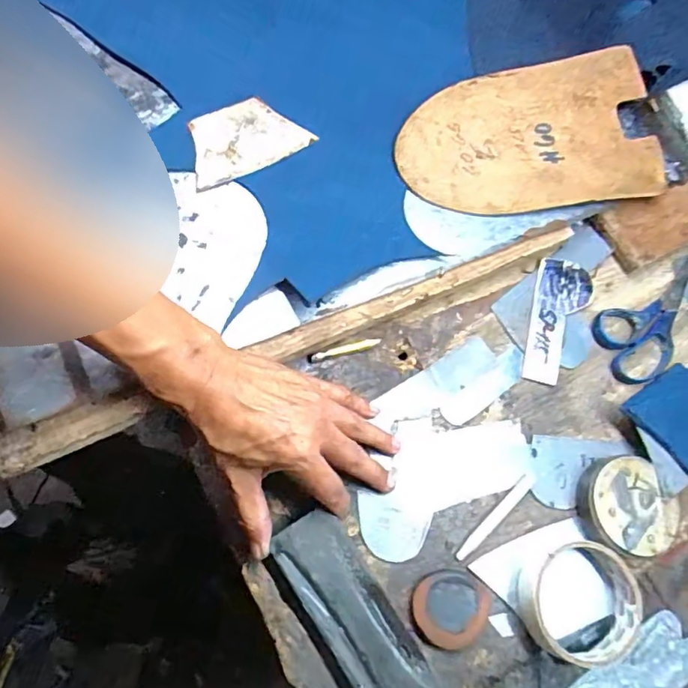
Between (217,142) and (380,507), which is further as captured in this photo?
(217,142)

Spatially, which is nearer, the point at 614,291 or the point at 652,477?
the point at 652,477

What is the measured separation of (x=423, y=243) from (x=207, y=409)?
0.23 meters

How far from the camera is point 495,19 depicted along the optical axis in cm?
63.1

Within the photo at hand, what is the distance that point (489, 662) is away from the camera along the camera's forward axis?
0.38 meters

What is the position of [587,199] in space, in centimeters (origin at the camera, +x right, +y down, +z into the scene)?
(22.5, -13.3, 48.6)

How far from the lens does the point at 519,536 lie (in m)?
0.41

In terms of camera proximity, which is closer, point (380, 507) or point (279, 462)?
point (279, 462)

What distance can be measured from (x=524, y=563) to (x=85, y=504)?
1.03 metres

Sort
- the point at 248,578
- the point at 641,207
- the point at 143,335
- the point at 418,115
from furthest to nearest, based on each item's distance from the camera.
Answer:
the point at 641,207 > the point at 418,115 > the point at 248,578 > the point at 143,335

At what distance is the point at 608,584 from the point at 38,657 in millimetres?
1139

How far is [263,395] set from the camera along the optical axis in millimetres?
340

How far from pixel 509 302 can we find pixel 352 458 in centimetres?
21.4

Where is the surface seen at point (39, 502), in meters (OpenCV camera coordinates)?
(-0.645, 0.336, 1.112)

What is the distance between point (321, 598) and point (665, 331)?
38.8 cm

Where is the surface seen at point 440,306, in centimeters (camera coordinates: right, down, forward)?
(8.4, -3.3, 46.0)

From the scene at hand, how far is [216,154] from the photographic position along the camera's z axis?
1.436 ft

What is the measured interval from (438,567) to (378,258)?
0.798 feet

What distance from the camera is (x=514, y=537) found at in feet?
1.34

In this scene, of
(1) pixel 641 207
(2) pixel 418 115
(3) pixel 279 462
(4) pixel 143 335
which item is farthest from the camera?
(1) pixel 641 207

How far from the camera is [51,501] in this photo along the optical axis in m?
1.12

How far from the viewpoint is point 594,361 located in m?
0.47

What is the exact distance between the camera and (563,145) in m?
0.49
